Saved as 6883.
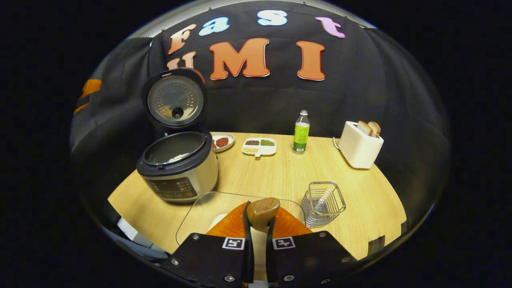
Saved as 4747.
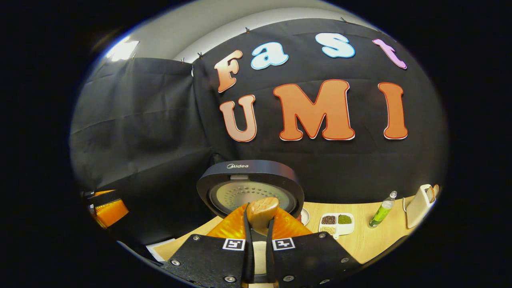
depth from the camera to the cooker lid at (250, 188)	22.6 centimeters.
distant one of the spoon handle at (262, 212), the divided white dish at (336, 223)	The divided white dish.
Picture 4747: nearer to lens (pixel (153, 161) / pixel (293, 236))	Pixel (293, 236).
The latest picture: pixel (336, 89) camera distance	42.4 centimeters.
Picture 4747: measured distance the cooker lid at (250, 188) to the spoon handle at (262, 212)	12.9 centimeters.
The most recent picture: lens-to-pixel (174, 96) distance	74.7 centimeters.
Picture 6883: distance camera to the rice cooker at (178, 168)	22.2 centimeters.
